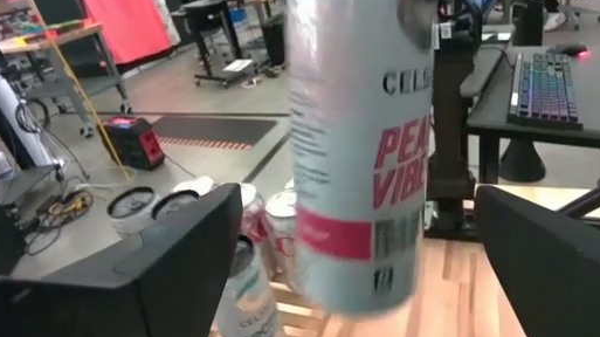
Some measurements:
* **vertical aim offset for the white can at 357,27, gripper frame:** up: 0.046 metres
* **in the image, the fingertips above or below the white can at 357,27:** below
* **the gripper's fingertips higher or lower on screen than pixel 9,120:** lower
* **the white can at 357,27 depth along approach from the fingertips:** 0.034 metres
